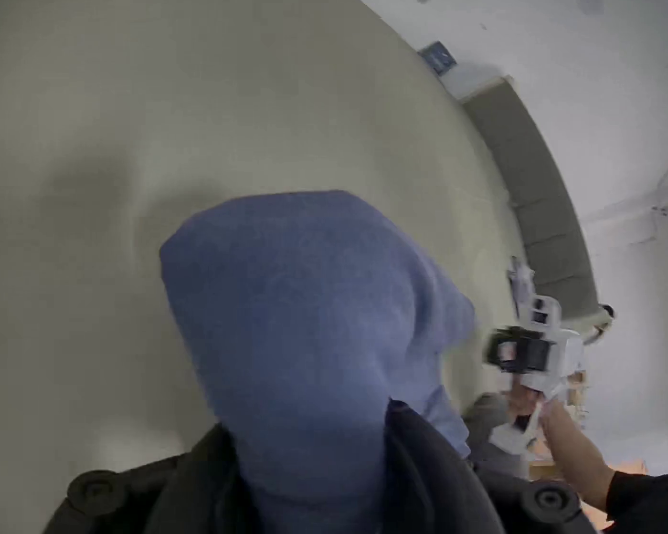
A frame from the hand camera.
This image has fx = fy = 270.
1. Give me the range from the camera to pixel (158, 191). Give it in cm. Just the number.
10.6
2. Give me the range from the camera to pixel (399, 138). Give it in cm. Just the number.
31.9
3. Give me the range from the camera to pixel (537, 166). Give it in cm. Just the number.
88.7
